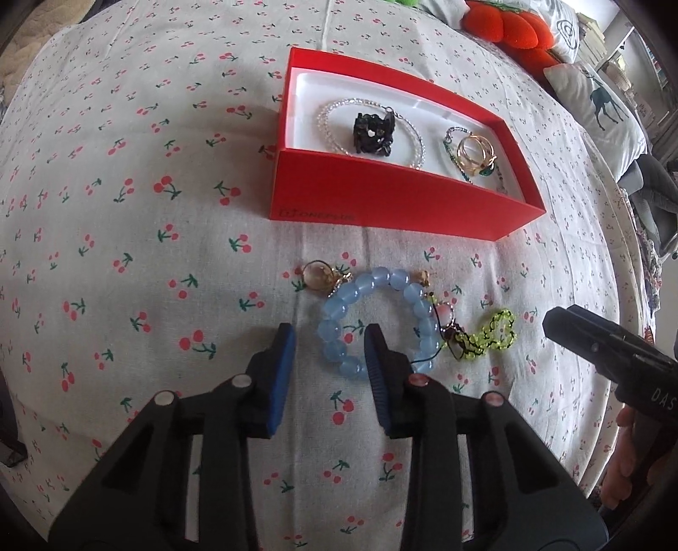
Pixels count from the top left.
depth from camera for the point at 375,88
a) 0.139 m
b) 0.081 m
c) 0.047 m
a) 0.139 m
What is the direct line distance between the point at 165,188 and the point at 218,133?
a) 0.050 m
b) 0.174 m
c) 0.323 m
d) 0.094 m
a) 0.050 m
What's the range from the camera to the point at 404,238?
a) 0.262 m
b) 0.157 m
b) 0.157 m
